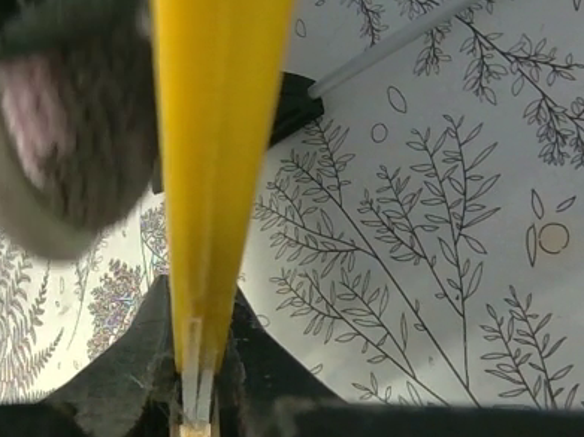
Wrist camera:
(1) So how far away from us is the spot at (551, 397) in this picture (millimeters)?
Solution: 157 mm
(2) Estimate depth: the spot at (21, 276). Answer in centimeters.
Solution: 34.0 cm
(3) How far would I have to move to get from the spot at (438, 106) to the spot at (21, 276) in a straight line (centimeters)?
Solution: 24.9 cm
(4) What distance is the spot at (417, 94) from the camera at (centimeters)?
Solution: 19.9 cm
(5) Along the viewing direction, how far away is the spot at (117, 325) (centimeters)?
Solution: 27.1 cm
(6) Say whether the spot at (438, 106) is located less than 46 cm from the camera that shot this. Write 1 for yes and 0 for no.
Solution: 1
